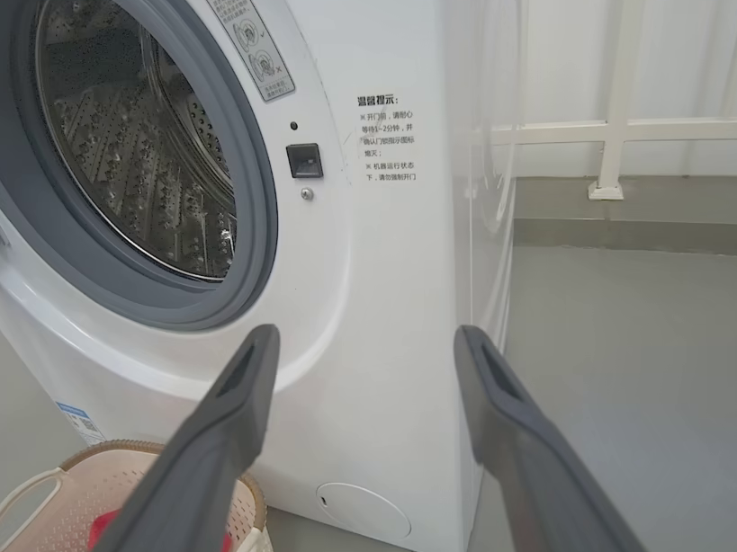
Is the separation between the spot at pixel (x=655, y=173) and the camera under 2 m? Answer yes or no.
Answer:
yes
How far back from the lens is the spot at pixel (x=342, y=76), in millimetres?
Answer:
roughly 216 mm
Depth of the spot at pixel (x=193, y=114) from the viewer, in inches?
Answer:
roughly 25 in
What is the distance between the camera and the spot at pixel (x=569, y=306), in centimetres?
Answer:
roughly 80 cm
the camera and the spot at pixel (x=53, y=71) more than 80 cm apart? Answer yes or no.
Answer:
no
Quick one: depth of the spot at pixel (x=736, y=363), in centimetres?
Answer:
roughly 65 cm
